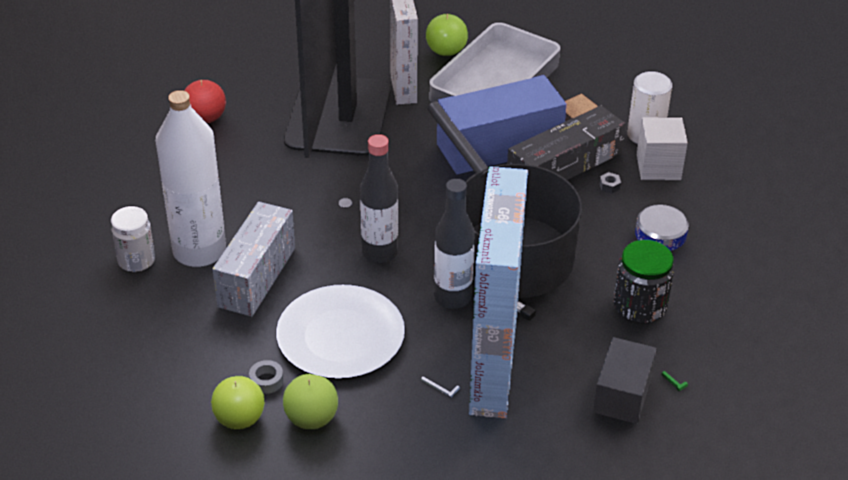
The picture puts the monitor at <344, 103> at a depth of 2.54 m.
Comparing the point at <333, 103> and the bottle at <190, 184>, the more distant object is the point at <333, 103>.
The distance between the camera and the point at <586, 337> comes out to 2.19 m.
